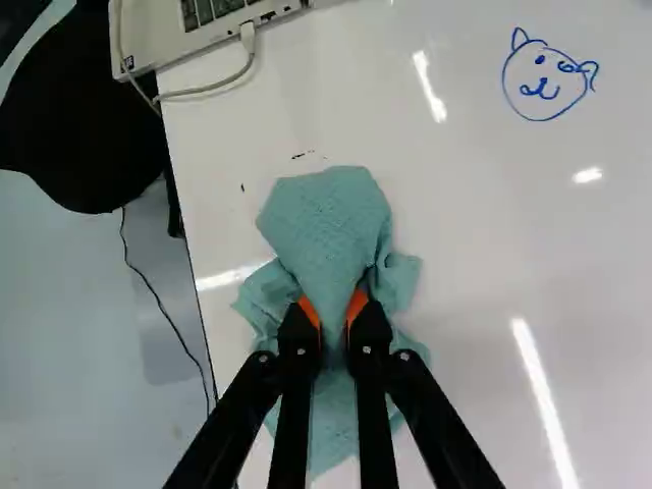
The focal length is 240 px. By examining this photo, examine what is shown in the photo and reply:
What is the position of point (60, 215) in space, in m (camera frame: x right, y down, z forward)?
(-1.419, -0.201, 1.215)

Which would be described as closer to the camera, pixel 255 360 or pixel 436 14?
pixel 255 360

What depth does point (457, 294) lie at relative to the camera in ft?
0.655

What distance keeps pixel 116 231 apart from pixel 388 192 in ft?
4.734

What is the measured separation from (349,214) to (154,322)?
1.283 metres

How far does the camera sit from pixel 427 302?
0.202 meters

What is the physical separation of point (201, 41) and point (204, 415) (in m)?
1.263

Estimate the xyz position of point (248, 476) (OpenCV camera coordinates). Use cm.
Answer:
(-7.1, 18.1, 19.5)

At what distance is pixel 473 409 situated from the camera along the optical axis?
0.618ft

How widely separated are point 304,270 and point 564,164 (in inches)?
9.15

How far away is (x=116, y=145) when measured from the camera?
1.677ft

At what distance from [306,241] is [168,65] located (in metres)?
0.286

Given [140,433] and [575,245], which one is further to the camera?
[140,433]

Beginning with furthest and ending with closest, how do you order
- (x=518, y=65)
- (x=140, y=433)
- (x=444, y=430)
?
(x=140, y=433)
(x=518, y=65)
(x=444, y=430)

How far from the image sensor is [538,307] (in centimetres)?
19.0

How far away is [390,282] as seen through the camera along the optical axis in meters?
0.173

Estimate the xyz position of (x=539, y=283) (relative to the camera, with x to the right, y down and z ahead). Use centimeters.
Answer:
(16.3, 2.3, 19.2)

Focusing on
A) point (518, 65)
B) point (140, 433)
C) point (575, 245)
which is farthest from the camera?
point (140, 433)

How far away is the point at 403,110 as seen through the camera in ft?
0.730

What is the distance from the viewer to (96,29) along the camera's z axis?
0.510m

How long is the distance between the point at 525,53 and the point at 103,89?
0.737 m

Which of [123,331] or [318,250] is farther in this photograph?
[123,331]

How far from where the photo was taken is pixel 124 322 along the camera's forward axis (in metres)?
1.106
